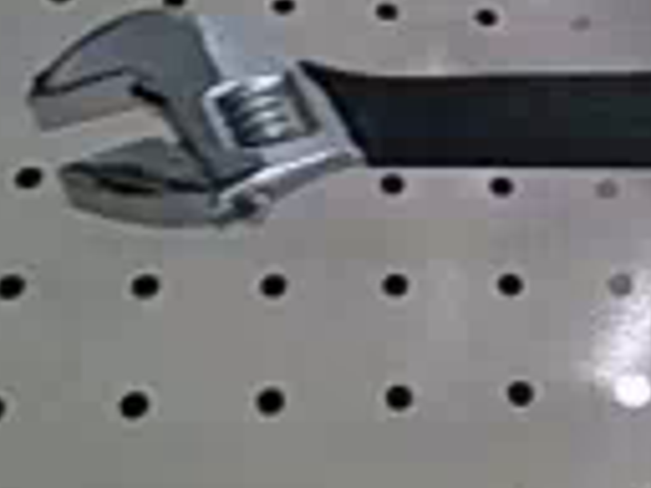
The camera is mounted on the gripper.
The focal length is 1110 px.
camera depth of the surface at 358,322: 27 cm
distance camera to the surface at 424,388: 26 cm
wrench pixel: 455,119
